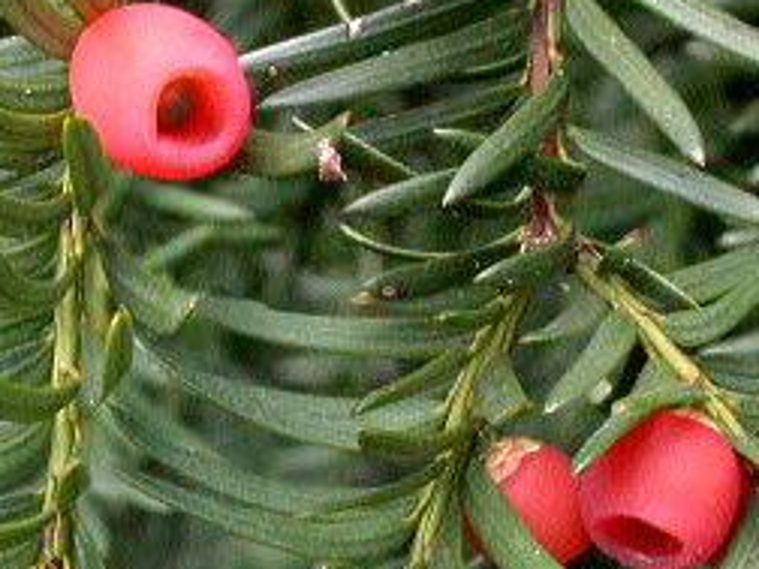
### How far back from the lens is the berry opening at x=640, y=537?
approx. 0.189m

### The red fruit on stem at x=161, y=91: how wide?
approx. 0.010m

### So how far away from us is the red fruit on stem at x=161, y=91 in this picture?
approx. 0.176m

